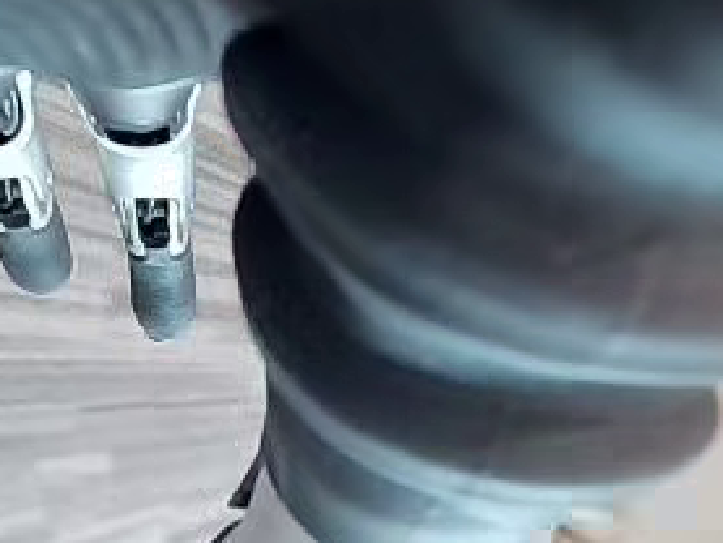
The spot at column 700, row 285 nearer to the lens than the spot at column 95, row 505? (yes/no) yes
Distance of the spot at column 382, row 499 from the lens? 7.7 centimetres
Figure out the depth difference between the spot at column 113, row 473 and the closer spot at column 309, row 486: 86.7 centimetres
